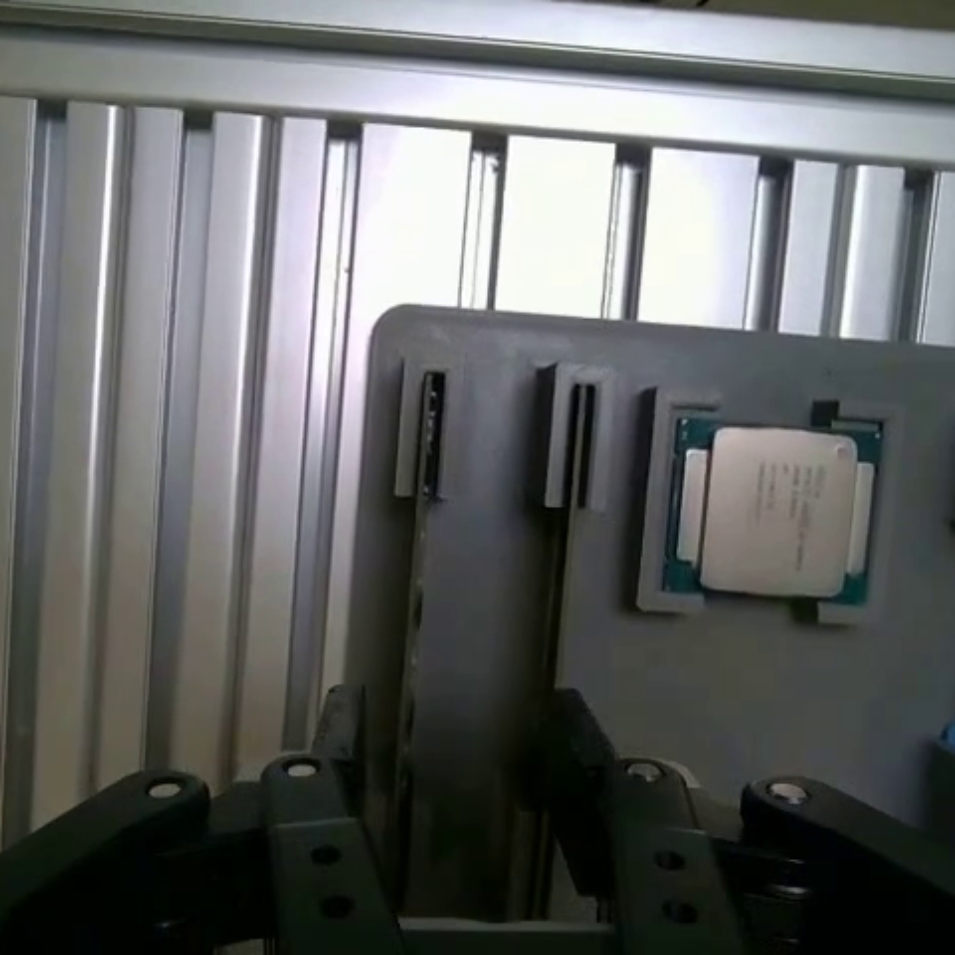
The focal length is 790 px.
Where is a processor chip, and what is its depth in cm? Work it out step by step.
Location: (778, 538)
Endpoints: (774, 596), (791, 430)
Size in the image = sqrt((791 - 774)**2 + (596 - 430)**2) = 167 px
Real size ~ 4.2 cm
Distance from the camera = focal length * real size / size in the image = 790 * 4.2 / 167 = 19.9 cm
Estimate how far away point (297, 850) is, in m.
0.084
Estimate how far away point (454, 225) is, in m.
0.215
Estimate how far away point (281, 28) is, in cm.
21.0
